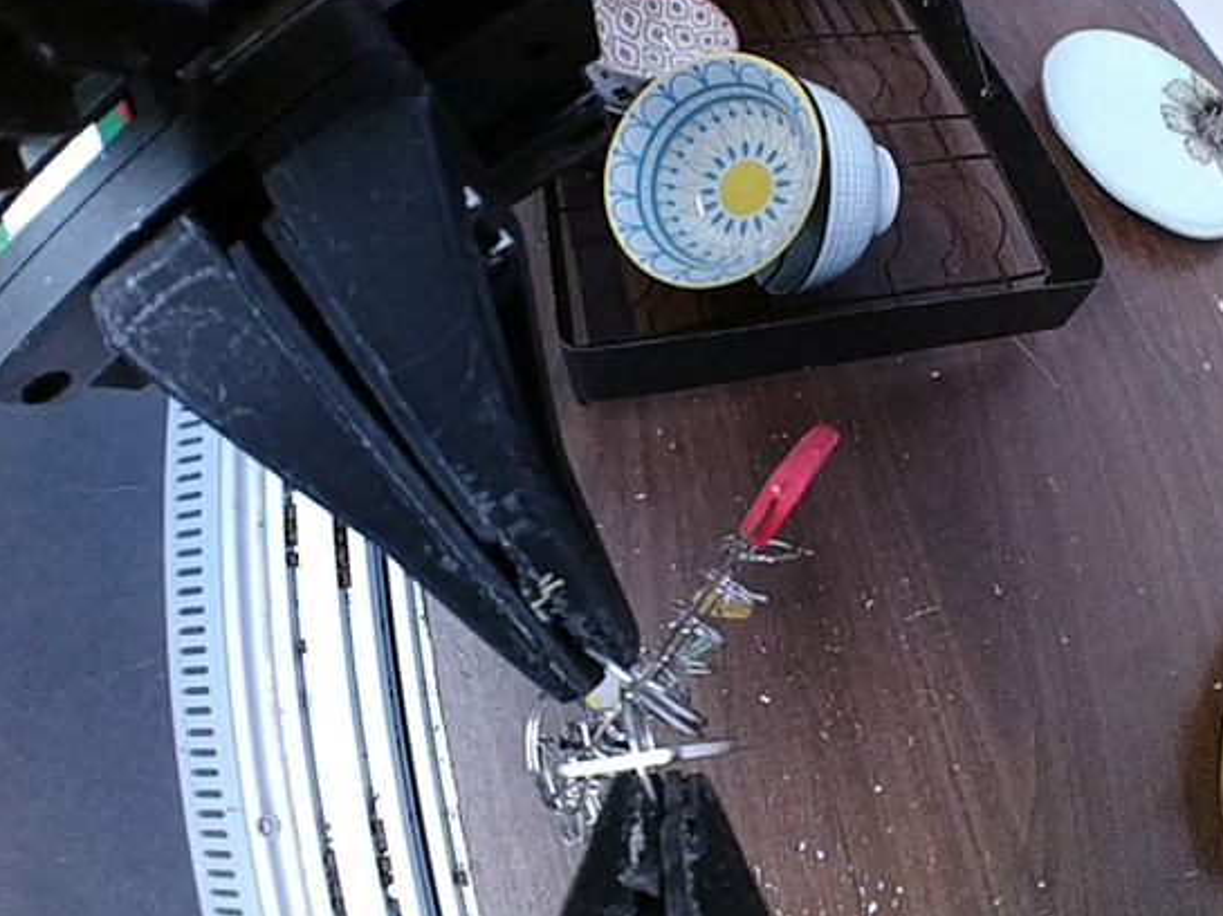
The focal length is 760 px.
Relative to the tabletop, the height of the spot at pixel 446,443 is 0.289 metres.
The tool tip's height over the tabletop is 0.262 metres.
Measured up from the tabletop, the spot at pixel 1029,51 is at 0.000 metres.
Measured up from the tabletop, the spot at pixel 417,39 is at 0.300 metres.
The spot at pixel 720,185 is 0.032 metres above the tabletop.
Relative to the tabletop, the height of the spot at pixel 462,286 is 0.298 metres.
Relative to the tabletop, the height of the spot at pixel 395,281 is 0.300 metres.
